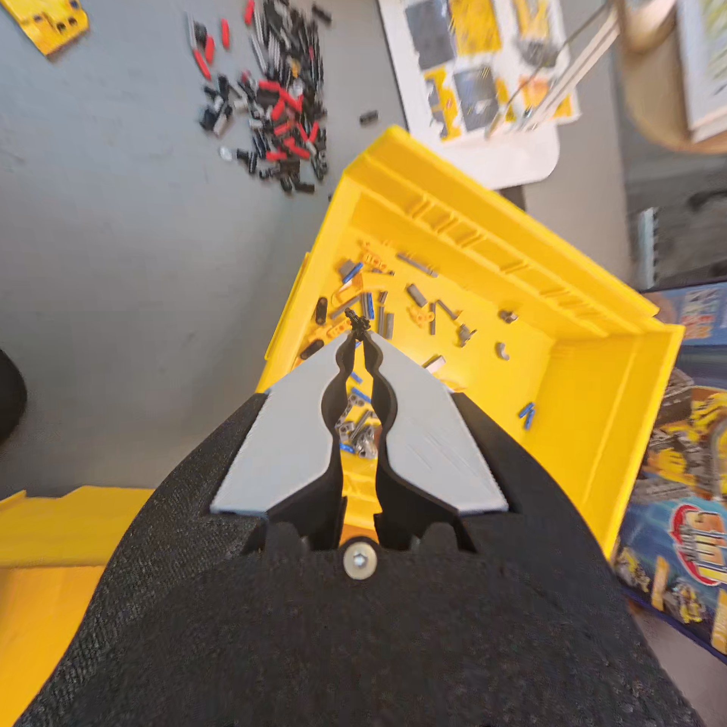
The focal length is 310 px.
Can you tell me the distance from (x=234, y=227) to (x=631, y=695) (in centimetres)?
28.3

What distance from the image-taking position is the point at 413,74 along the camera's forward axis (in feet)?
0.88

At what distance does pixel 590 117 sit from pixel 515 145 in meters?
0.12

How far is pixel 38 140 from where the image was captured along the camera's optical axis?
20.0cm

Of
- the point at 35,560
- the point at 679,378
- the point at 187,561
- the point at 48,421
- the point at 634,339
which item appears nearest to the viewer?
the point at 187,561

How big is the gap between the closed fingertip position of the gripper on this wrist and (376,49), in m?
0.28

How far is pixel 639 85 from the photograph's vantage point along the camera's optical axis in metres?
0.15

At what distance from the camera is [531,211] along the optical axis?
1.058ft

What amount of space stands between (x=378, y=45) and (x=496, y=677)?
0.38 meters

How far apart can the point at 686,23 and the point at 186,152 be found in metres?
0.29

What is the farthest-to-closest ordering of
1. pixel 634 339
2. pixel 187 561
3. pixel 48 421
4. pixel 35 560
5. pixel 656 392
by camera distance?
pixel 634 339
pixel 656 392
pixel 48 421
pixel 35 560
pixel 187 561

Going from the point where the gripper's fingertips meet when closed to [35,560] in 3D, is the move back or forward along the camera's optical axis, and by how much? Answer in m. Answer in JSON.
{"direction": "back", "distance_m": 0.022}

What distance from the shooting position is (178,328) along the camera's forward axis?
23.1 centimetres

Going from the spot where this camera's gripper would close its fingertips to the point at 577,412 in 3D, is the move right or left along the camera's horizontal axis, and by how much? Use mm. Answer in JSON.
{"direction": "right", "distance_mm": 206}

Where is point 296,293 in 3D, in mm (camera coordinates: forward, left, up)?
(207, 45, 48)

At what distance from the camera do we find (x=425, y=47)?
0.27m

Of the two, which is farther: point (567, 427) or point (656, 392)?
point (567, 427)

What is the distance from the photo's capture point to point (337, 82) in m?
0.25

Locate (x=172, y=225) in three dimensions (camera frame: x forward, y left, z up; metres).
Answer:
(0.226, 0.141, 0.102)

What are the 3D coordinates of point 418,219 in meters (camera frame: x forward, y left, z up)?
(0.227, -0.041, 0.108)

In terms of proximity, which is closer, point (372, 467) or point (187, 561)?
point (187, 561)

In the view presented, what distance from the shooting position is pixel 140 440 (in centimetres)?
22.7

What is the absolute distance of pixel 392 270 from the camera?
0.27m

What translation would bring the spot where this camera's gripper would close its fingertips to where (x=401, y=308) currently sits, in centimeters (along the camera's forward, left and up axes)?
(12.9, -3.5, 3.6)

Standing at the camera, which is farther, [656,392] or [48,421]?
[656,392]

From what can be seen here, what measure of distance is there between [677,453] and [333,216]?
0.38m

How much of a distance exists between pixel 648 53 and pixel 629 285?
0.986 ft
